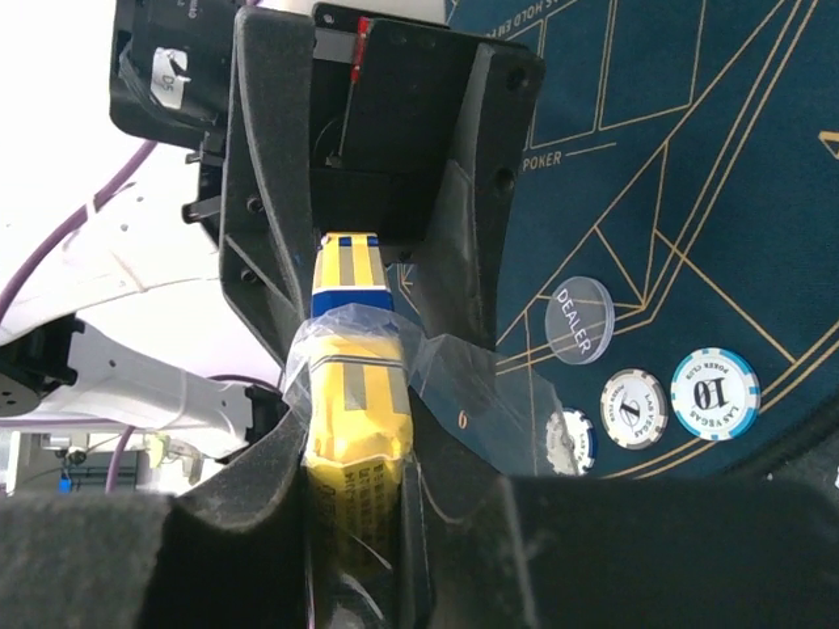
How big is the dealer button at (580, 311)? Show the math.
True span ≈ 5.1 cm
Edges: (580, 277), (580, 364)
Span in the image = 364 - 277 = 87 px
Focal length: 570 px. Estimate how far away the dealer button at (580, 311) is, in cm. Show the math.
Distance from the camera = focal length · true span / span in the image = 570 · 5.1 / 87 = 33.4 cm
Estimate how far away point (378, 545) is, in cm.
10.0
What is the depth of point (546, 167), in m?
0.367
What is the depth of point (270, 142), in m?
0.168
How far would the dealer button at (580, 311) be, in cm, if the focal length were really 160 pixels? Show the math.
Distance from the camera = focal length · true span / span in the image = 160 · 5.1 / 87 = 9.4 cm
